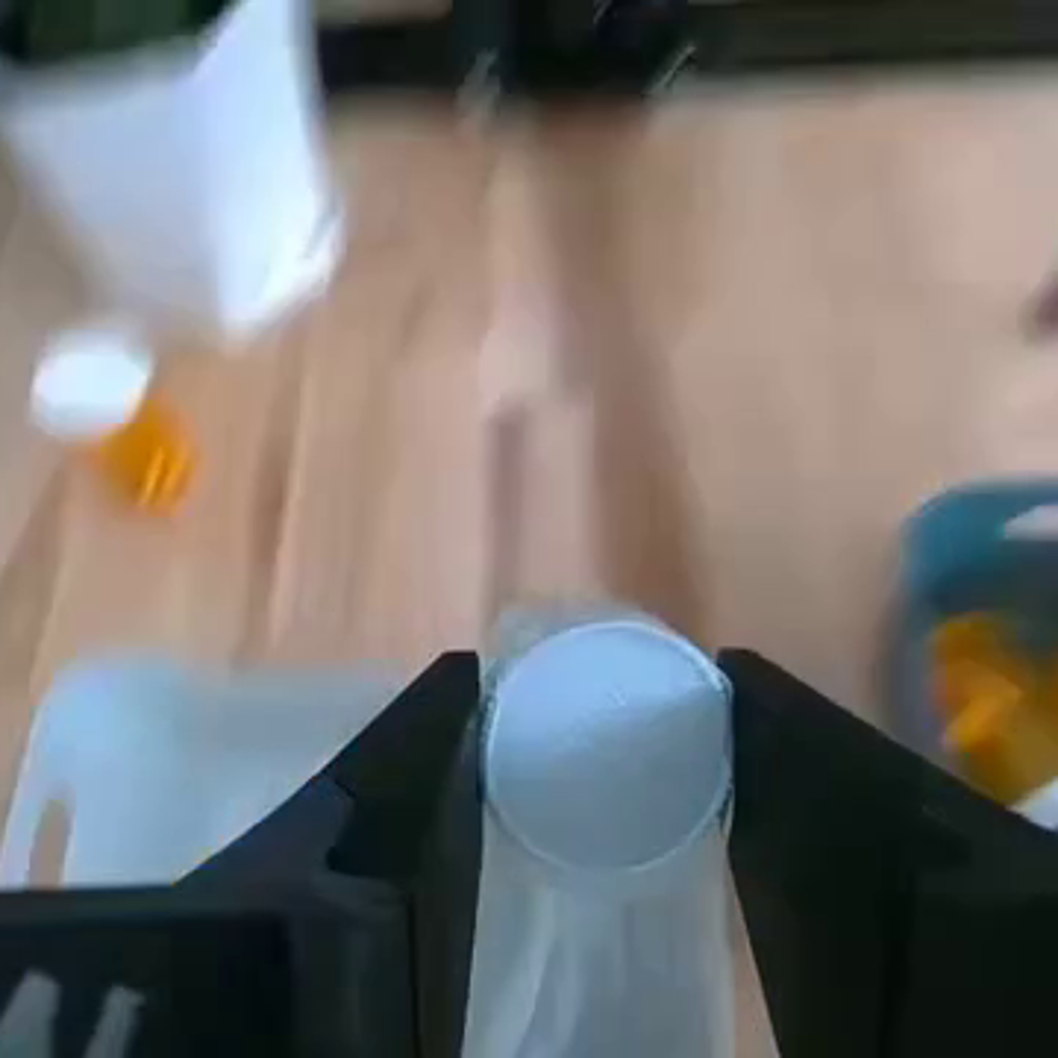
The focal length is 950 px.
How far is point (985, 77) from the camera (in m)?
0.53
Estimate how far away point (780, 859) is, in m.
0.08
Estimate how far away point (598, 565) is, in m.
0.39
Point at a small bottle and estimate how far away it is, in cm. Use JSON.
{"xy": [98, 409], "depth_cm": 36.4}
